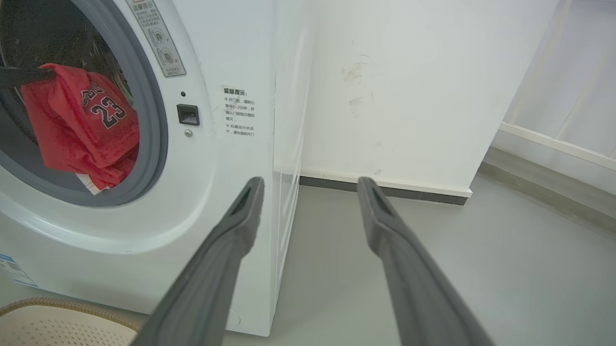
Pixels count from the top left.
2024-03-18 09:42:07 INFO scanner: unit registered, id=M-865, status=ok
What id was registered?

M-865

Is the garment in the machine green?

No, it's red.

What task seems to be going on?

Laundry is being loaded into or taken out of a washing machine.

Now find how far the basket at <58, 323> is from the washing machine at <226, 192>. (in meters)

0.44 metres

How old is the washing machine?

Can't tell from the photo.

